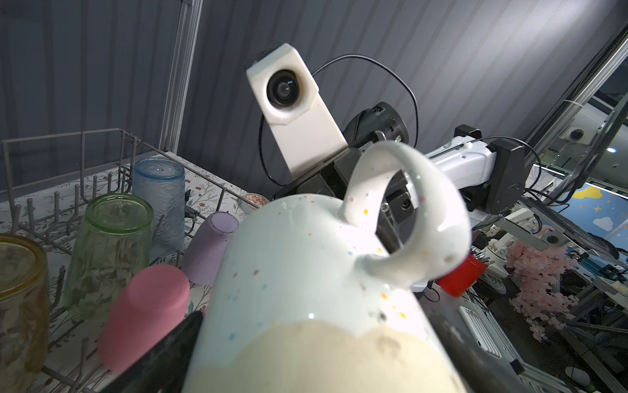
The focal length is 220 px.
> Suppose we store range-from-camera for the lilac tumbler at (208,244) and the pink cup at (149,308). Which gets the minimum of the two ranges, the lilac tumbler or the pink cup?
The pink cup
> If you crop this photo a little at a time from the top edge, which of the pink cup or the lilac tumbler gets cut off first?
The lilac tumbler
> Suppose a cable pulls the pink cup and the lilac tumbler toward the lens at the same speed. Does the pink cup arrive first?
Yes
> If you read the image row by row starting at the top edge, which of the lilac tumbler or the pink cup comes up first?
The lilac tumbler
> Pushing the lilac tumbler from its left side in the image, would it travel toward the middle or the edge of the photo?
The middle
